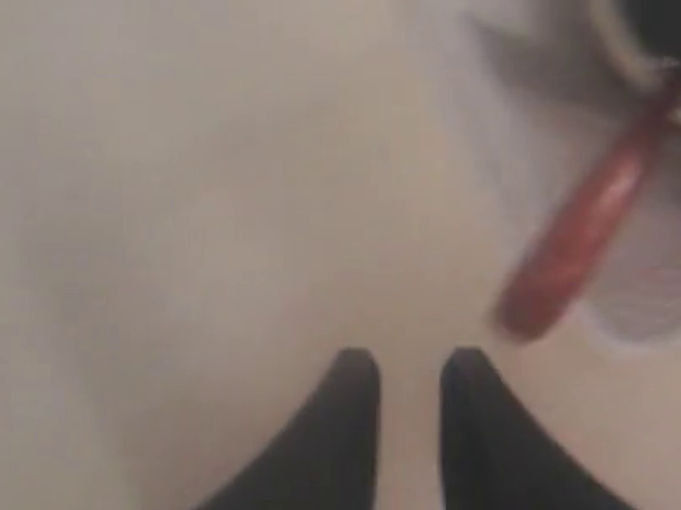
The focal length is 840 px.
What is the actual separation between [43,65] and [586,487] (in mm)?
301

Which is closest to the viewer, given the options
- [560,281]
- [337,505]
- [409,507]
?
[337,505]

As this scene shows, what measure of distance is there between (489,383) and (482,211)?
220mm

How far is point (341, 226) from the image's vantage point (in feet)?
1.057

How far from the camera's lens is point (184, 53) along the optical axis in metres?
0.331

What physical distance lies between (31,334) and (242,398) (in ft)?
0.258

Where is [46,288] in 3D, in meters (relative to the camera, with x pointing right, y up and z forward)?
(-0.106, -0.012, 0.318)

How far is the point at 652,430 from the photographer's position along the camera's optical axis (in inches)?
12.29

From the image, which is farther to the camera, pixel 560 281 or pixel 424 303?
pixel 424 303

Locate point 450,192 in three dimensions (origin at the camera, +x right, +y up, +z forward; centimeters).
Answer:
(4.3, 2.4, 32.4)

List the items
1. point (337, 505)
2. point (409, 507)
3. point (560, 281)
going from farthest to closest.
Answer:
point (409, 507) > point (560, 281) > point (337, 505)

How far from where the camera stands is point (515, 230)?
0.318 m

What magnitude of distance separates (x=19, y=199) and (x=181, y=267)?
6.4 cm

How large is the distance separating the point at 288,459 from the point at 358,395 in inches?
0.67

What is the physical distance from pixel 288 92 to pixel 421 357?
115 millimetres

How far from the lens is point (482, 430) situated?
3.60 inches

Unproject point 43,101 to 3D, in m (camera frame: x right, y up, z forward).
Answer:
(-0.112, 0.059, 0.328)

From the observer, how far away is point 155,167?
32.5 centimetres

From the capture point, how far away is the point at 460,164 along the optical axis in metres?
0.324

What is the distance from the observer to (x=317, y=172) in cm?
32.5

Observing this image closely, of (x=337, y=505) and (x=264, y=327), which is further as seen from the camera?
(x=264, y=327)

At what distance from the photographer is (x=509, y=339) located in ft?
1.036

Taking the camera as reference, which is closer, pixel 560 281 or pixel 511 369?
pixel 560 281
